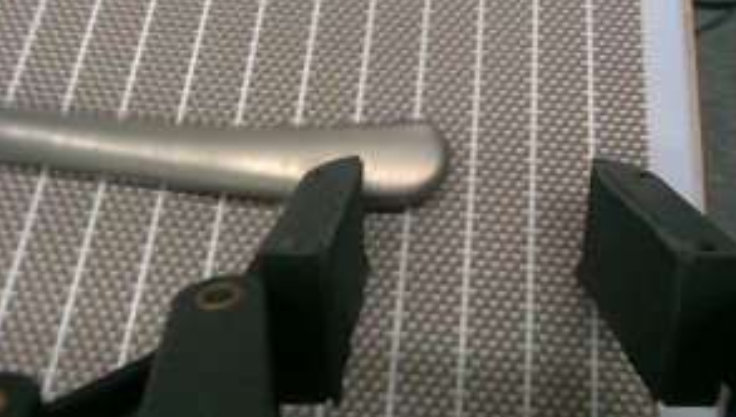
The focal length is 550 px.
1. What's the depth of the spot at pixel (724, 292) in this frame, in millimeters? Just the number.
65
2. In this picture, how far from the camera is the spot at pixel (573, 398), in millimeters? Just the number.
103
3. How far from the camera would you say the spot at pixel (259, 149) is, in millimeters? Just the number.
118
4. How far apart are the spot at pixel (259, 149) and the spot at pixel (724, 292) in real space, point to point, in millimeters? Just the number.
89
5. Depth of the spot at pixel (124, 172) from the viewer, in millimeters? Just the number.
120
